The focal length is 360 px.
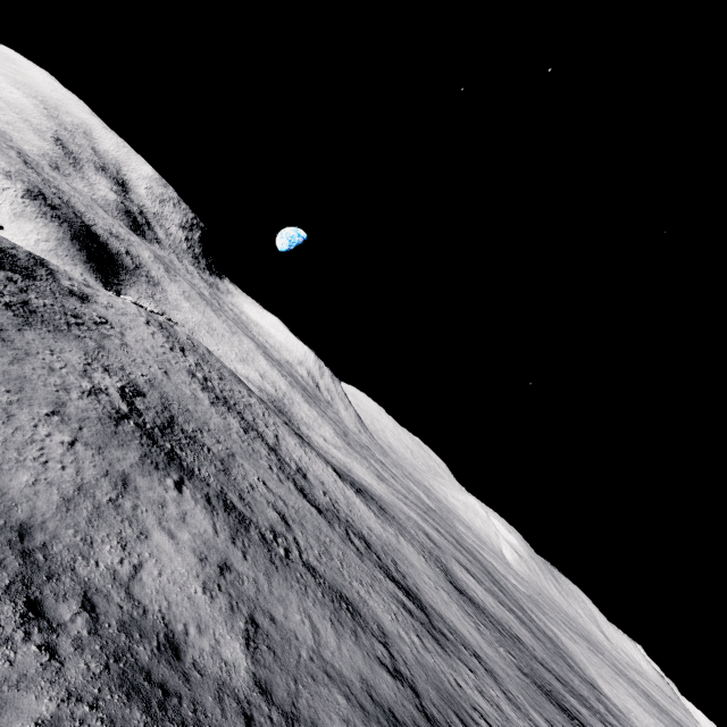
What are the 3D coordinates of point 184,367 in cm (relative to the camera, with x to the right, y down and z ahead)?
(-1697, 38, 3447)

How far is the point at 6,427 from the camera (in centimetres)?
1020

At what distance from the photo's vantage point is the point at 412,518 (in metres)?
76.7

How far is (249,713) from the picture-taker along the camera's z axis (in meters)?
7.71

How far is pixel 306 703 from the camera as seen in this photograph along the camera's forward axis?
918cm

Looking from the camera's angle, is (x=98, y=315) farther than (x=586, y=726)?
No

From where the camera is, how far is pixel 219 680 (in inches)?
315

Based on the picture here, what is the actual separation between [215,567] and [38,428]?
22.7ft

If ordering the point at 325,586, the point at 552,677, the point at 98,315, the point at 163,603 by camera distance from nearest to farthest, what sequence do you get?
the point at 163,603 < the point at 325,586 < the point at 98,315 < the point at 552,677

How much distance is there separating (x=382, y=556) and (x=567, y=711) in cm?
2057

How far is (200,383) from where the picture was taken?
111 feet

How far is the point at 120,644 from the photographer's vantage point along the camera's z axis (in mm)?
7055

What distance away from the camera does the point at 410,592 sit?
2744 cm

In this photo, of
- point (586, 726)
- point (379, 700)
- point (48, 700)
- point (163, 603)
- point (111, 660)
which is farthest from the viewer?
point (586, 726)

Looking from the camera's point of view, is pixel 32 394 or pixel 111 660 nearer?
pixel 111 660

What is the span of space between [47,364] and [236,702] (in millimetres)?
15392

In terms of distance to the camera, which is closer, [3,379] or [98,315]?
[3,379]

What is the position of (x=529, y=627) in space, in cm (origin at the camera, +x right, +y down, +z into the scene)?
(3016, 4786, 6588)

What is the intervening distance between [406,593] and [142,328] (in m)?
32.4

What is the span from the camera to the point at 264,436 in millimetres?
35219

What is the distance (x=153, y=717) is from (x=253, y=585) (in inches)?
252

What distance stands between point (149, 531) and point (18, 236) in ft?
321

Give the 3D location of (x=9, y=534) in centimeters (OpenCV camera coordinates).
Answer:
(-737, 356, 757)
